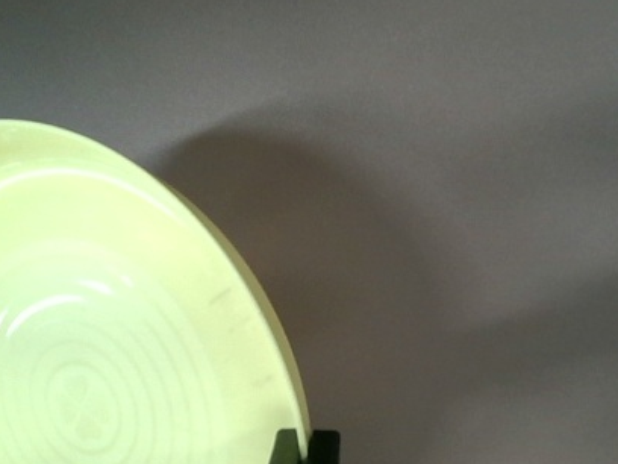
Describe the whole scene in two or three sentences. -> A glossy, pale yellow-green round dish with concentric rings at its center sits at the lower left, partly cut off by the edge of the photo. Two dark gripper tips are at its rim near the bottom. The rest of the view is a plain gray surface with soft, dark shadows to the right of the dish.
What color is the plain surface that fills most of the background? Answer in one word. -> Gray
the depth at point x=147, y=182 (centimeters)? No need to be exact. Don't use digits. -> sixteen centimetres
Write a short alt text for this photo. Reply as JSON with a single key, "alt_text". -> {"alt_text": "A shiny yellow-green round dish, partly out of frame, on a plain gray surface with the dark tips of a gripper at its rim."}
